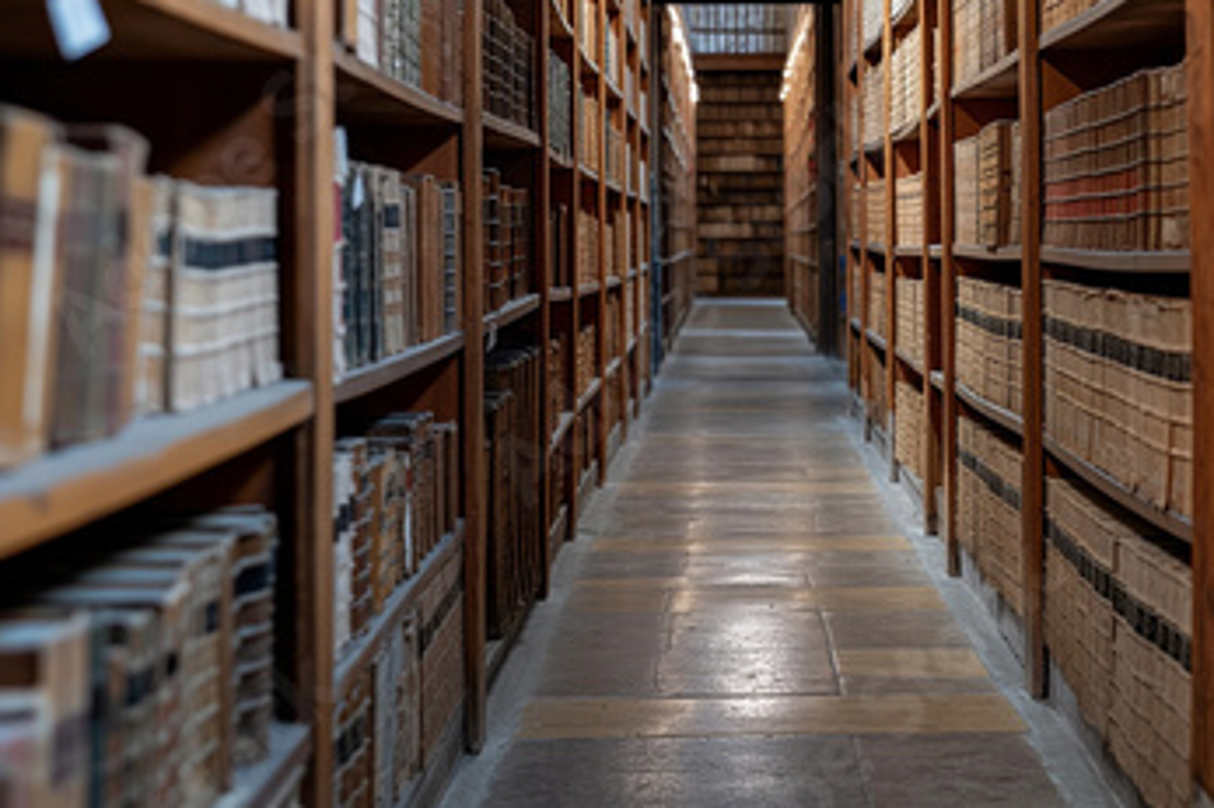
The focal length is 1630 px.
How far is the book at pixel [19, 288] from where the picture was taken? 1.22 meters
